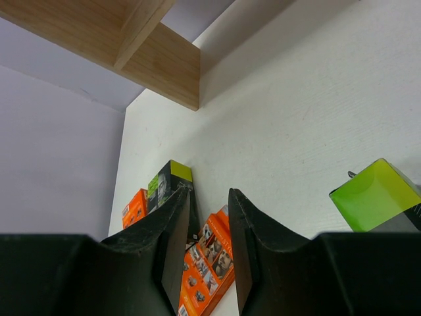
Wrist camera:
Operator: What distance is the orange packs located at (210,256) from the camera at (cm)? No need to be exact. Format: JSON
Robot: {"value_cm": 42}
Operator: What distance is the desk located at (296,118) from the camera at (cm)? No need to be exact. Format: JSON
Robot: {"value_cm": 40}
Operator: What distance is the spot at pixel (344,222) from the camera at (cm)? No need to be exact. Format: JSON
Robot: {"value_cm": 31}
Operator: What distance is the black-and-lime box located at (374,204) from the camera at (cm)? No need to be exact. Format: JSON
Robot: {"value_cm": 20}
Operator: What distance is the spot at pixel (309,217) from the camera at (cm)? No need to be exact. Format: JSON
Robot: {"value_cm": 34}
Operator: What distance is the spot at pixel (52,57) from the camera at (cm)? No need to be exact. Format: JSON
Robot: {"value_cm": 80}
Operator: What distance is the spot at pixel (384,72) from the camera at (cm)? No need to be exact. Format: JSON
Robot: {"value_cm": 32}
